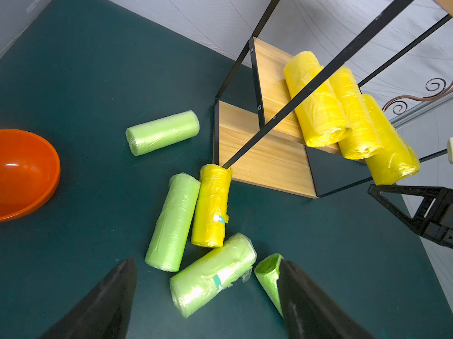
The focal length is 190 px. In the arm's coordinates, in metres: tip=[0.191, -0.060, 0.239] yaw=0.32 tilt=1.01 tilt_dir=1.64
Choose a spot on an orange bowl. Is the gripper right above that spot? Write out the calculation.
Orange bowl: pixel (0, 168)
Going straight down, the gripper lands at: (151, 273)
Gap right in the image ≈ -0.216 m
Gap up in the image ≈ 0.117 m
Image right, in the arm's axes = (cos(yaw), sin(yaw)) = (cos(0.32), sin(0.32)) = (0.949, 0.315)
Image up, in the arm's axes = (-sin(yaw), cos(yaw)) = (-0.315, 0.949)
Move = gap right × image right + gap up × image up = -0.216 × (0.949, 0.315) + 0.117 × (-0.315, 0.949) = (-0.242, 0.043) m
Goal = tip + move = (0.191, -0.060) + (-0.242, 0.043) = (-0.051, -0.017) m
Length of the move = √((-0.242)² + 0.043²) = 0.246 m
Lined up (within 0.02 m)? 0.246 ≥ 0.02, so no
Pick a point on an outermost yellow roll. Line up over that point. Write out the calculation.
Outermost yellow roll: pixel (215, 177)
Going straight down, the gripper lands at: (151, 273)
Gap right in the image ≈ 0.088 m
Gap up in the image ≈ 0.142 m
Image right, in the arm's axes = (cos(yaw), sin(yaw)) = (cos(0.32), sin(0.32)) = (0.949, 0.315)
Image up, in the arm's axes = (-sin(yaw), cos(yaw)) = (-0.315, 0.949)
Move = gap right × image right + gap up × image up = 0.088 × (0.949, 0.315) + 0.142 × (-0.315, 0.949) = (0.039, 0.162) m
Goal = tip + move = (0.191, -0.060) + (0.039, 0.162) = (0.230, 0.102) m
Length of the move = √(0.039² + 0.162²) = 0.167 m
Lined up to begin with (within 0.02 m)? 0.167 ≥ 0.02, so no
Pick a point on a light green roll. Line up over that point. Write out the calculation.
Light green roll: pixel (198, 283)
Going straight down, the gripper lands at: (151, 273)
Gap right in the image ≈ 0.061 m
Gap up in the image ≈ -0.012 m
Image right, in the arm's axes = (cos(yaw), sin(yaw)) = (cos(0.32), sin(0.32)) = (0.949, 0.315)
Image up, in the arm's axes = (-sin(yaw), cos(yaw)) = (-0.315, 0.949)
Move = gap right × image right + gap up × image up = 0.061 × (0.949, 0.315) + (-0.012) × (-0.315, 0.949) = (0.062, 0.008) m
Goal = tip + move = (0.191, -0.060) + (0.062, 0.008) = (0.253, -0.052) m
Length of the move = √(0.062² + 0.008²) = 0.063 m
Lined up to begin with (within 0.02 m)? 0.063 ≥ 0.02, so no
